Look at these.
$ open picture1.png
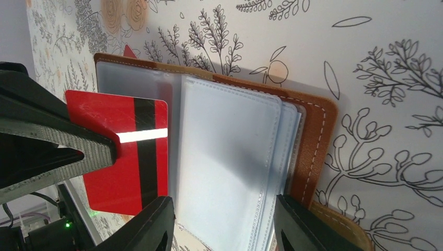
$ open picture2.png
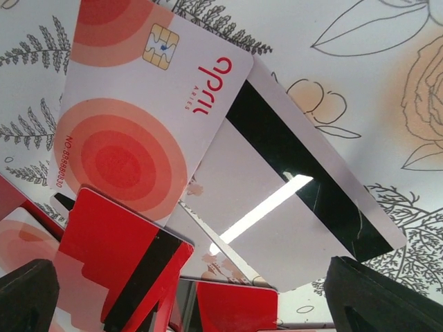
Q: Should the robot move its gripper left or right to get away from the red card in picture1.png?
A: right
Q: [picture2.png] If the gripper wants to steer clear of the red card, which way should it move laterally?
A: right
